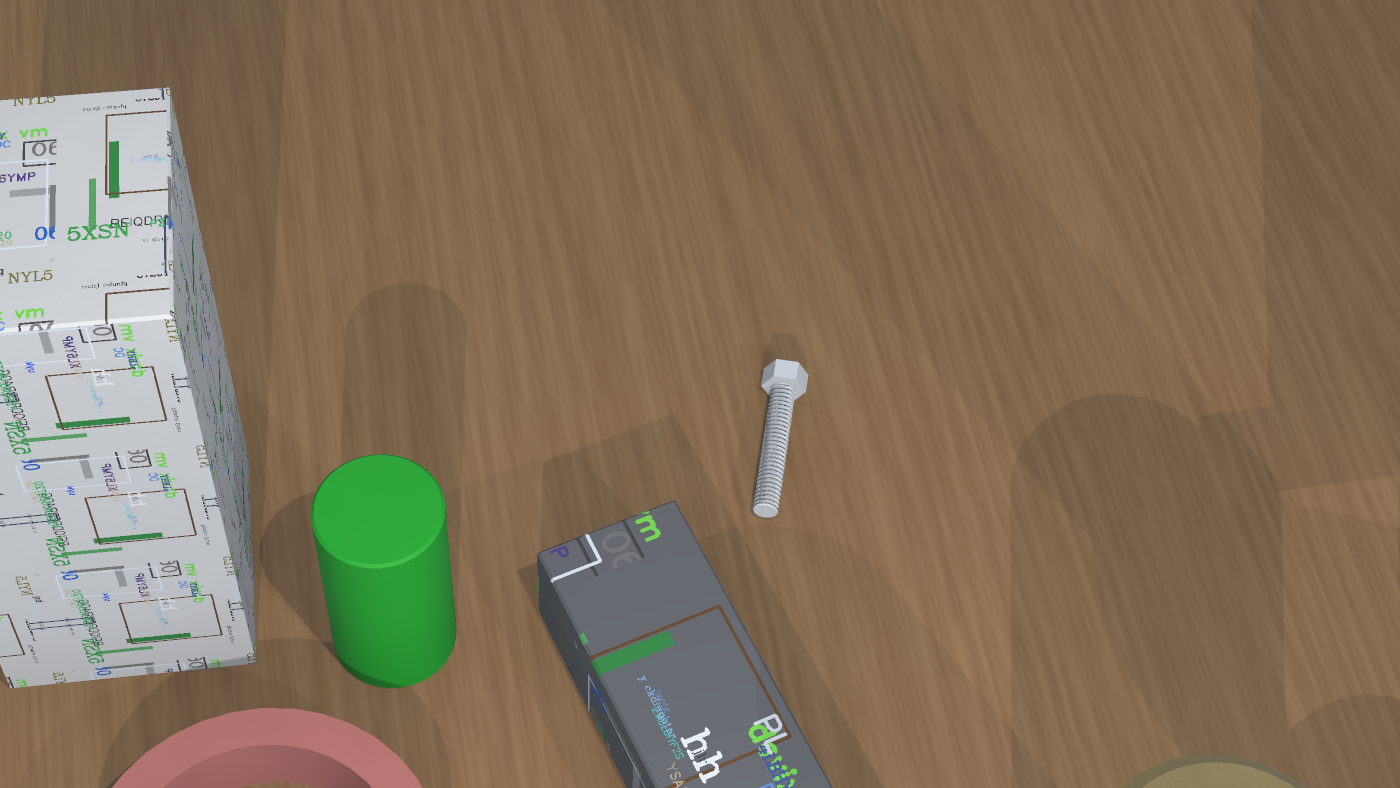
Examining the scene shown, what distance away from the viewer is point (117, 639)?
2.282ft

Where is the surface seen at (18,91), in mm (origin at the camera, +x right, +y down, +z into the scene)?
(-236, -105, 840)

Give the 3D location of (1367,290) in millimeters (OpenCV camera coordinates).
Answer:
(223, -35, 813)

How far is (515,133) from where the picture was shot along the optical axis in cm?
83.8

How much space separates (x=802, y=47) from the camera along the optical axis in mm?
865

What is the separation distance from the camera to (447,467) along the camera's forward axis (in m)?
0.760

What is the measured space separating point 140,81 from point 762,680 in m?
0.327

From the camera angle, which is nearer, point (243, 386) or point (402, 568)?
point (402, 568)

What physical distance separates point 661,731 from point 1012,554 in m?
0.140

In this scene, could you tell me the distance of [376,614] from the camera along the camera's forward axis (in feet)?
2.226

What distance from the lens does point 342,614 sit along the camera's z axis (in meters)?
0.686

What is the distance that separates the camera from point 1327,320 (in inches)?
31.72

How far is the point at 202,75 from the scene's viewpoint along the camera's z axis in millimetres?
847

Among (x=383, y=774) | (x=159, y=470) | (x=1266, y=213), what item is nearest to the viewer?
(x=159, y=470)

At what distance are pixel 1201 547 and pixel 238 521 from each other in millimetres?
294

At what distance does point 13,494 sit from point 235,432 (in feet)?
0.330

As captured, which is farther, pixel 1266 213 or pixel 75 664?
pixel 1266 213
